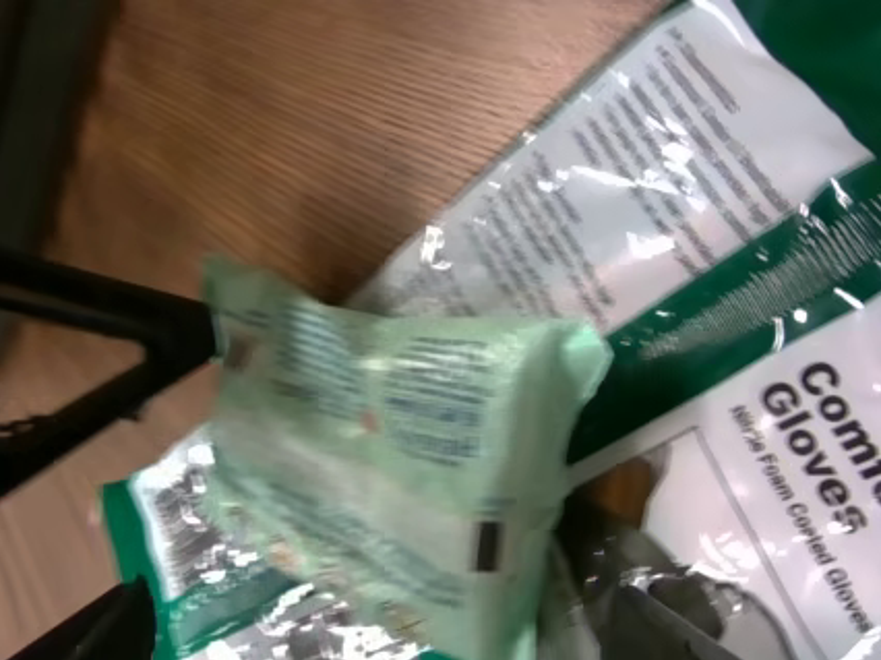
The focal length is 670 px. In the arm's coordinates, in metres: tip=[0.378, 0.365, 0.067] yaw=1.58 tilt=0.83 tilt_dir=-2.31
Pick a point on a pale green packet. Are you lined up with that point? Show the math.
Pale green packet: pixel (391, 421)
Where the gripper would land if it went straight down: (534, 565)
Gap right in the image ≈ -0.028 m
Gap up in the image ≈ 0.029 m
Image right, in the arm's axes = (cos(yaw), sin(yaw)) = (cos(1.58), sin(1.58)) = (-0.009, 1.000)
Image up, in the arm's axes = (-sin(yaw), cos(yaw)) = (-1.000, -0.009)
Move = gap right × image right + gap up × image up = -0.028 × (-0.009, 1.000) + 0.029 × (-1.000, -0.009) = (-0.029, -0.028) m
New position = tip + move = (0.378, 0.365) + (-0.029, -0.028) = (0.349, 0.337) m
Distance to move = √((-0.029)² + (-0.028)²) = 0.040 m
Lined up (within 0.02 m)? 0.040 ≥ 0.02, so no
